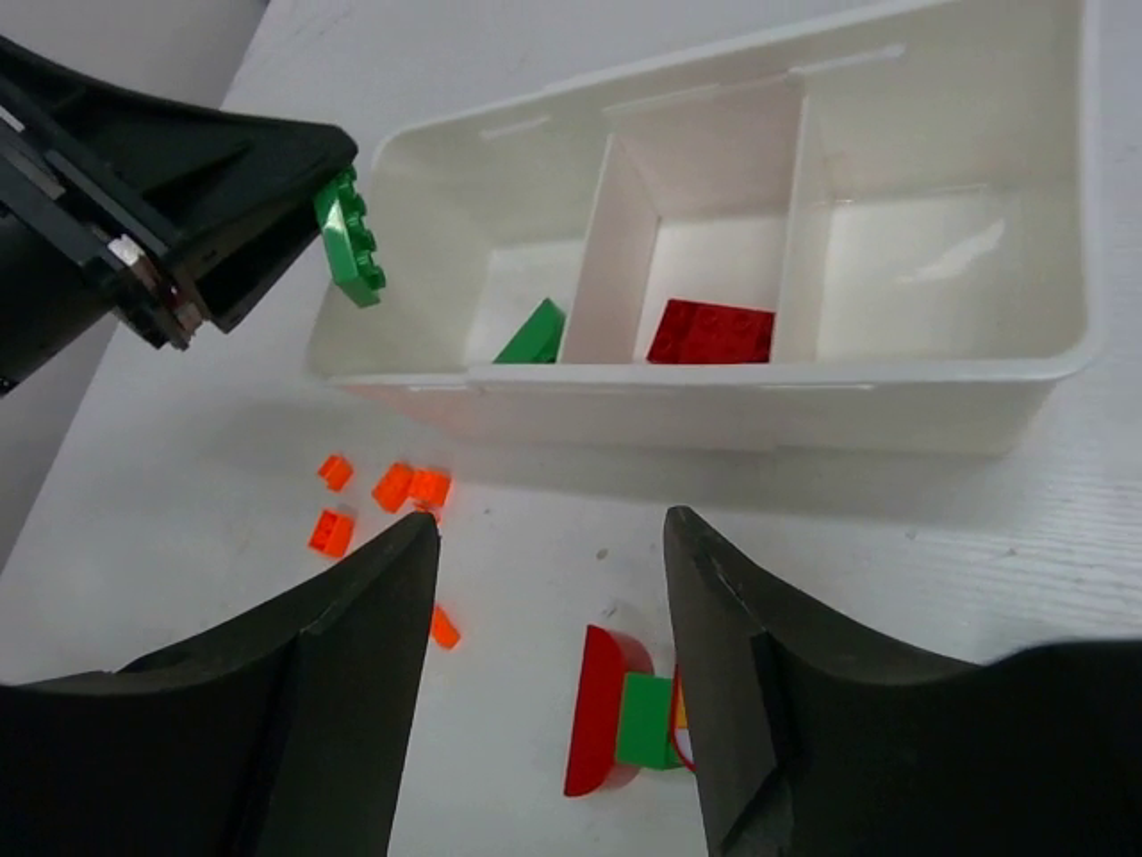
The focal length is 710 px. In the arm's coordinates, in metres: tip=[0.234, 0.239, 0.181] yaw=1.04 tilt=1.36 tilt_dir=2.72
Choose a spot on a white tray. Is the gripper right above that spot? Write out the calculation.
White tray: pixel (714, 402)
Spot straight below the gripper: (756, 640)
Offset right in the picture ≈ 0.014 m (as if seen from straight overhead; perspective puts the point's pixel left of the landing spot)
Offset up in the picture ≈ 0.069 m
Picture right, in the arm's axes = (cos(yaw), sin(yaw)) = (cos(1.04), sin(1.04)) = (0.506, 0.862)
Picture up, in the arm's axes = (-sin(yaw), cos(yaw)) = (-0.862, 0.506)
Move = offset right × picture right + offset up × picture up = 0.014 × (0.506, 0.862) + 0.069 × (-0.862, 0.506) = (-0.052, 0.047) m
Goal = tip + move = (0.234, 0.239) + (-0.052, 0.047) = (0.182, 0.286) m
Distance to move = √((-0.052)² + 0.047²) = 0.070 m
Lined up (within 0.02 m)? 0.070 ≥ 0.02, so no
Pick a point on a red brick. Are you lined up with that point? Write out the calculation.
Red brick: pixel (712, 332)
Spot straight below the gripper: (756, 640)
Offset right in the picture ≈ 0.005 m (as if seen from straight overhead; perspective puts the point's pixel left of the landing spot)
Offset up in the picture ≈ 0.124 m
Picture right, in the arm's axes = (cos(yaw), sin(yaw)) = (cos(1.04), sin(1.04)) = (0.506, 0.862)
Picture up, in the arm's axes = (-sin(yaw), cos(yaw)) = (-0.862, 0.506)
Move = offset right × picture right + offset up × picture up = 0.005 × (0.506, 0.862) + 0.124 × (-0.862, 0.506) = (-0.104, 0.067) m
Goal = tip + move = (0.234, 0.239) + (-0.104, 0.067) = (0.130, 0.306) m
Distance to move = √((-0.104)² + 0.067²) = 0.124 m
Lined up (within 0.02 m)? 0.124 ≥ 0.02, so no
